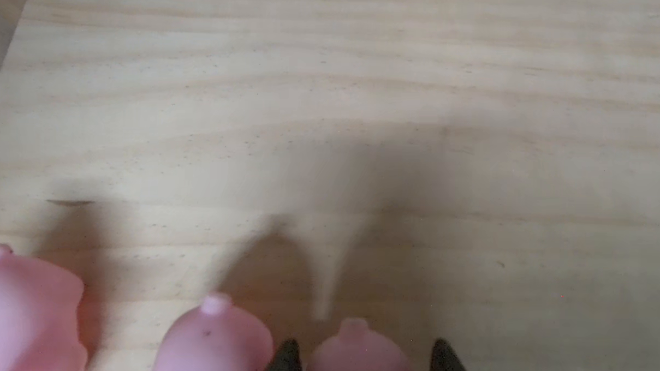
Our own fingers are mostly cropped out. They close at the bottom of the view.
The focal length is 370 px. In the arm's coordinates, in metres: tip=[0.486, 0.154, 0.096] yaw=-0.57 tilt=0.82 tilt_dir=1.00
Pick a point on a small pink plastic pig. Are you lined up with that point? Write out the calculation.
Small pink plastic pig: pixel (4, 354)
Spot straight below the gripper: (361, 358)
Error right in the picture ~ -0.086 m
Error up in the picture ~ 0.003 m
Picture right, in the arm's axes = (cos(yaw), sin(yaw)) = (cos(-0.57), sin(-0.57)) = (0.842, -0.540)
Picture up, in the arm's axes = (-sin(yaw), cos(yaw)) = (0.540, 0.842)
Move = error right * picture right + error up * picture up = -0.086 * (0.842, -0.540) + 0.003 * (0.540, 0.842) = (-0.071, 0.049) m
New position = tip + move = (0.486, 0.154) + (-0.071, 0.049) = (0.415, 0.203) m
Length of the move = sqrt((-0.071)**2 + 0.049**2) = 0.086 m
Lined up (within 0.02 m)? 0.086 >= 0.02, so no
